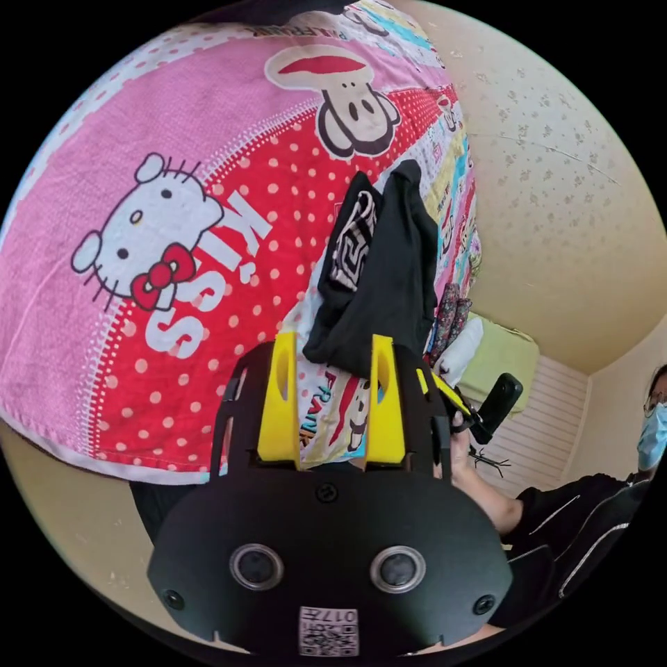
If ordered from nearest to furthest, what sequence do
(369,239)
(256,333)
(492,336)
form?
(256,333) < (369,239) < (492,336)

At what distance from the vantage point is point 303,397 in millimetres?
225

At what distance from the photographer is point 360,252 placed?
204 mm

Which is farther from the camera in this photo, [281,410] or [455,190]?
[455,190]

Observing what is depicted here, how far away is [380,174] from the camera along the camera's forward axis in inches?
8.48

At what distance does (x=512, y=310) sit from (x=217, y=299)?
2.65m

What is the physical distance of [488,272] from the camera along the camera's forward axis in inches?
58.75

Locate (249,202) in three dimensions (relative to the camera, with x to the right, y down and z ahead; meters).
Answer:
(-0.066, -0.104, 0.118)

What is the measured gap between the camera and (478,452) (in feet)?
6.29

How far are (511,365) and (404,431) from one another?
2758 millimetres

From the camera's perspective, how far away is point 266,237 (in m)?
0.14

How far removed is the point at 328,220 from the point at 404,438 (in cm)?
19.9

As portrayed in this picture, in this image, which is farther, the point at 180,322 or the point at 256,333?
the point at 256,333

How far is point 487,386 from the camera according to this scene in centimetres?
189.1

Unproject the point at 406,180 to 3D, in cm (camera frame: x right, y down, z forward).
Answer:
(10.6, -24.2, 22.7)

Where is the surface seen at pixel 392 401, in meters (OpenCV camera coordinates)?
(0.024, 0.026, 0.080)

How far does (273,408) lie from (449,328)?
82.9cm

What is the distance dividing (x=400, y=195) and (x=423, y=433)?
1.011 feet

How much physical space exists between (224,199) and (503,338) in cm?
283.1

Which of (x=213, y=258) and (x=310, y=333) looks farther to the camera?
(x=310, y=333)

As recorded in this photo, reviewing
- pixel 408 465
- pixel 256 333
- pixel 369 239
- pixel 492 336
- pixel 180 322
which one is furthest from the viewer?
pixel 492 336

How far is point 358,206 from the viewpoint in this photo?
183 millimetres

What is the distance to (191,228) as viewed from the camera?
0.09 m
